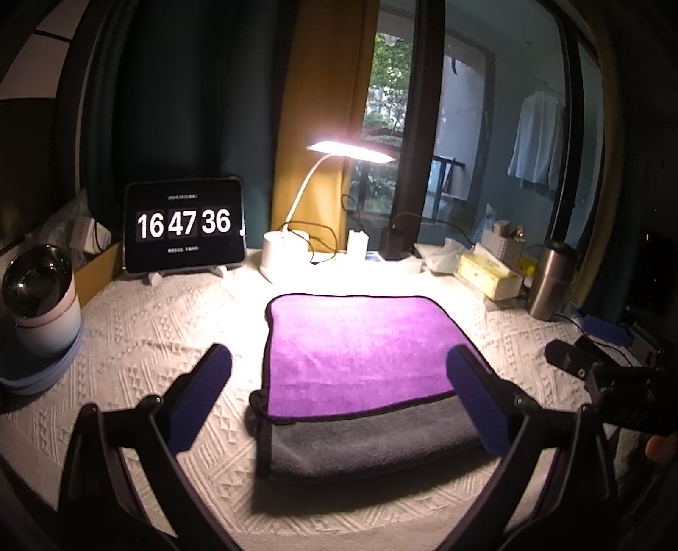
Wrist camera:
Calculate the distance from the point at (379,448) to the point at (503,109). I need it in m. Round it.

2.66 m

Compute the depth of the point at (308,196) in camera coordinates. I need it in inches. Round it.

20 in

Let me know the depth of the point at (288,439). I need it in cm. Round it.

19 cm

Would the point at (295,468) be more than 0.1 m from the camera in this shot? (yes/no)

Yes

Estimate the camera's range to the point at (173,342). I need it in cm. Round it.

28 cm

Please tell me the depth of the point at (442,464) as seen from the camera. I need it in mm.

181 mm

